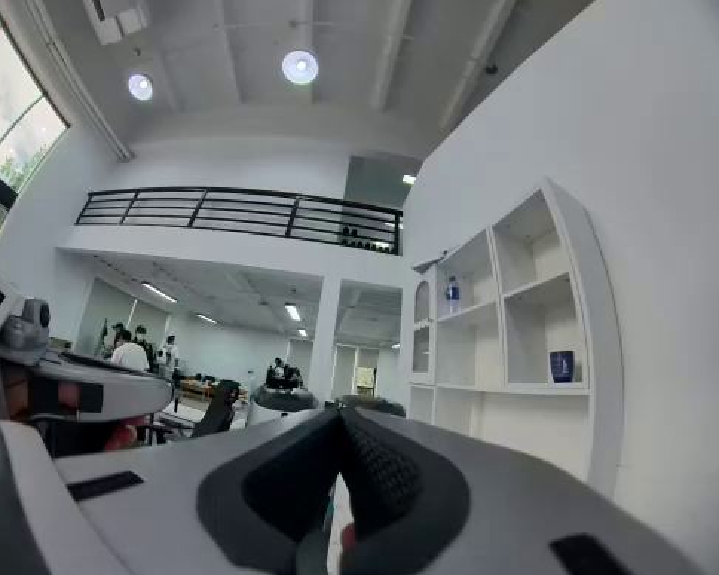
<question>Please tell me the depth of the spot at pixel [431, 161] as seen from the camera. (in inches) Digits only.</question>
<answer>90.5</answer>
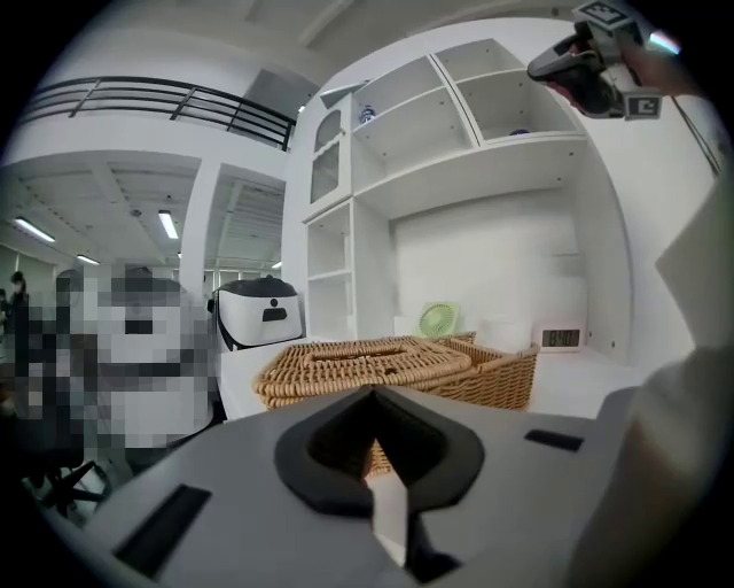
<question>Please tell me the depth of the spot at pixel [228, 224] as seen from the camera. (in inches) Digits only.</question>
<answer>103.8</answer>
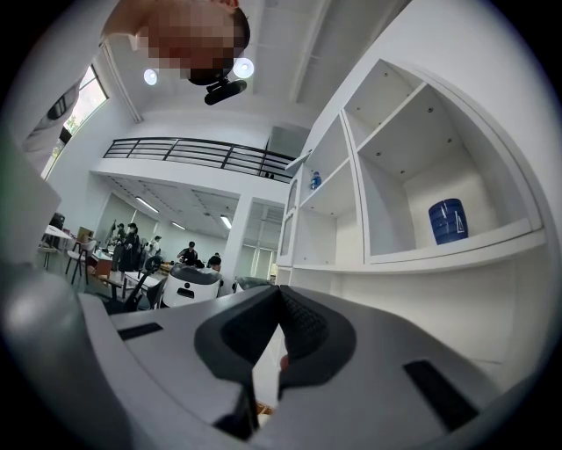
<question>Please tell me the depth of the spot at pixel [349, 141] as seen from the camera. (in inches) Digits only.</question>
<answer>14.1</answer>
